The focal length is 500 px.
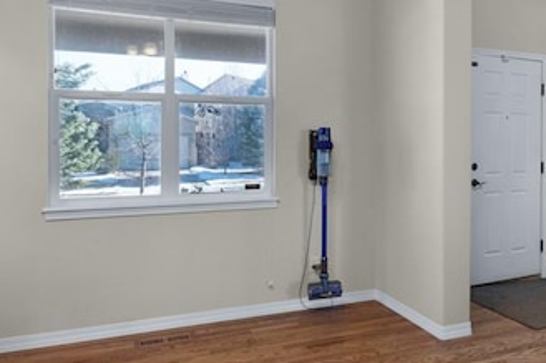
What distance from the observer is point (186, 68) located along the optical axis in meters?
3.58

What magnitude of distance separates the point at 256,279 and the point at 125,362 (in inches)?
42.9

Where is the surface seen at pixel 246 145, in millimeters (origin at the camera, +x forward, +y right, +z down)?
(3800, -197, -289)

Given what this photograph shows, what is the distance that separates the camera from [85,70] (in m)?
3.36

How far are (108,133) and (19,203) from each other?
27.4 inches

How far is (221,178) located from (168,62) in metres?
0.93

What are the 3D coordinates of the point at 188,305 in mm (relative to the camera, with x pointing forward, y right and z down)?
(3678, -596, 875)

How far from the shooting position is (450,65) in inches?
126

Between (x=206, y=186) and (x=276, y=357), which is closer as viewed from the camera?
(x=276, y=357)

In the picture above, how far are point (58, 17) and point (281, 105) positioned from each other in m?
1.63

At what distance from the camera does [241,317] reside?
3783mm

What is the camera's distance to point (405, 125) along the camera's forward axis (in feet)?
11.9

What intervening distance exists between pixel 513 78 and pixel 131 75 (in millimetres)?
3435

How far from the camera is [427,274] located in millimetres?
3496

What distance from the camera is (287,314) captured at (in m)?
3.85

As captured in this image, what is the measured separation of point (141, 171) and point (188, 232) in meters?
0.55

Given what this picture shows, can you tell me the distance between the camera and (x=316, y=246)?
3.97 meters

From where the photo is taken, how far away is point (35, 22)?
10.4 ft

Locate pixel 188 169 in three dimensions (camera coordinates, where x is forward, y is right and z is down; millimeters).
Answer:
(3667, -611, -96)

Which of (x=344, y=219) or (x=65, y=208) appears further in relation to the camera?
(x=344, y=219)
